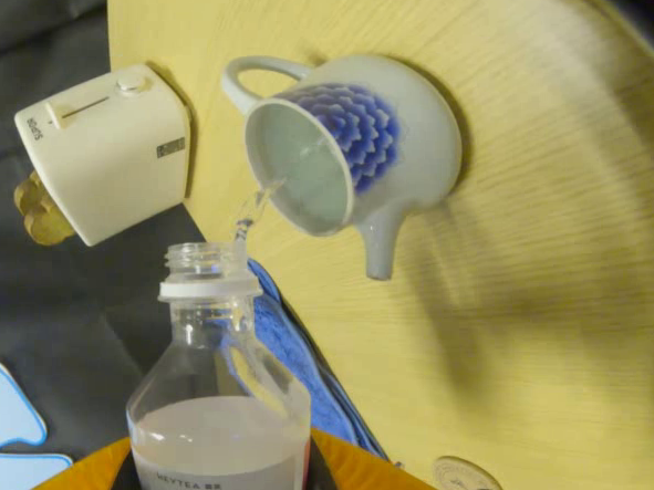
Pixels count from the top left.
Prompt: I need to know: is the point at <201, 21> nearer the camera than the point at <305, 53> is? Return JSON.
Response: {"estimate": false}

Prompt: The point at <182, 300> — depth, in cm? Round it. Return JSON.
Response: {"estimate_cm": 10}

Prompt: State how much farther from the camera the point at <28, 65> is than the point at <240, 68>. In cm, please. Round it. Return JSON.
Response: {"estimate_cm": 27}

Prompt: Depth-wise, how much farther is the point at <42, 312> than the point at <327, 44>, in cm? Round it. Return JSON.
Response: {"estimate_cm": 21}

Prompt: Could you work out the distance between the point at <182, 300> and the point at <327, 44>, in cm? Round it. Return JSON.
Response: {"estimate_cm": 17}

